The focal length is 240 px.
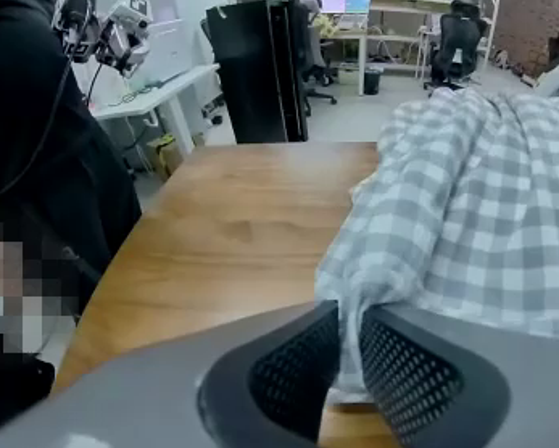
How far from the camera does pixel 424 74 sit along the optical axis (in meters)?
2.58

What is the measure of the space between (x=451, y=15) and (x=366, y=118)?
1536mm

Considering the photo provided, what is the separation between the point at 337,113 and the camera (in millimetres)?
2134

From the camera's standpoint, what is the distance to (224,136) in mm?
2175

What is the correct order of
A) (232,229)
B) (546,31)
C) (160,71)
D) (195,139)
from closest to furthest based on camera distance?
(232,229) → (160,71) → (195,139) → (546,31)

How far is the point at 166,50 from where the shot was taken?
0.91m

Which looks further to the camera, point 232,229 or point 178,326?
point 232,229

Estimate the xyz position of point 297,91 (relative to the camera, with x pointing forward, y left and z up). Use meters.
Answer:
(1.542, -0.090, 0.916)

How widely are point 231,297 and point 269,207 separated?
13.6 centimetres

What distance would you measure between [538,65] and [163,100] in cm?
602.2

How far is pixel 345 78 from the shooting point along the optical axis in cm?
269.5

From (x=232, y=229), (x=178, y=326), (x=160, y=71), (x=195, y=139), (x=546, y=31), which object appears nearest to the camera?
(x=178, y=326)

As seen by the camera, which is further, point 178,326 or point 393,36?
point 393,36

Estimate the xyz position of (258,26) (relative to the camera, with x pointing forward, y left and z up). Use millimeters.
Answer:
(1012, 160, 973)

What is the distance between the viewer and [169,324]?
253 millimetres

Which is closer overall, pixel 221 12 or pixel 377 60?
pixel 221 12

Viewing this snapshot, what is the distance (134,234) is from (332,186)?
302 millimetres

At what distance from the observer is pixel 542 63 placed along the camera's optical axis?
2.21m

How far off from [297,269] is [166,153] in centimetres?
133.6

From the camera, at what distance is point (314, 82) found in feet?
8.93

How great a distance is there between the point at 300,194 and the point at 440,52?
2862 mm

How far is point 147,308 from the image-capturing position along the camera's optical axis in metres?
0.27

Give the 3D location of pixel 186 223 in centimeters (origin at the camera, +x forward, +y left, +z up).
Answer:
(35.4, 13.3, -0.1)
